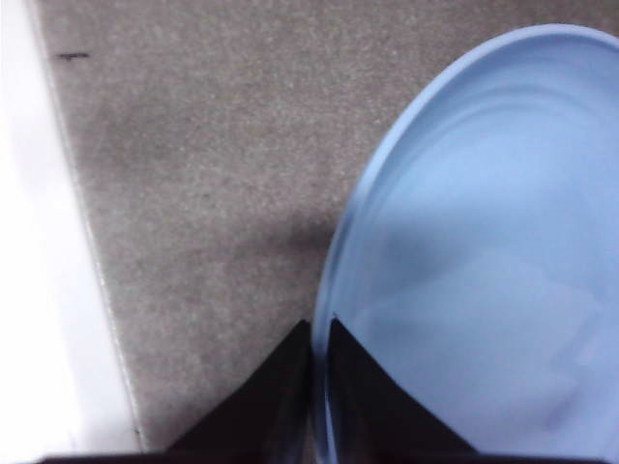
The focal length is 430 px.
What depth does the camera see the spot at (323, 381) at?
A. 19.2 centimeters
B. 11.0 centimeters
B.
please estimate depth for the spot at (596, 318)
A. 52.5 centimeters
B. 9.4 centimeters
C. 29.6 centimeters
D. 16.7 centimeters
D.
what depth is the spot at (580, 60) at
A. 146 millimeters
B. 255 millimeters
A.
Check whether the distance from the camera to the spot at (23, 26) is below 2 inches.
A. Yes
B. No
B.
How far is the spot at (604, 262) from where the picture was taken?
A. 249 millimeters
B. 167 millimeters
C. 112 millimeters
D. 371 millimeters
B.
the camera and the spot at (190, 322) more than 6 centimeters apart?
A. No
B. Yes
B.
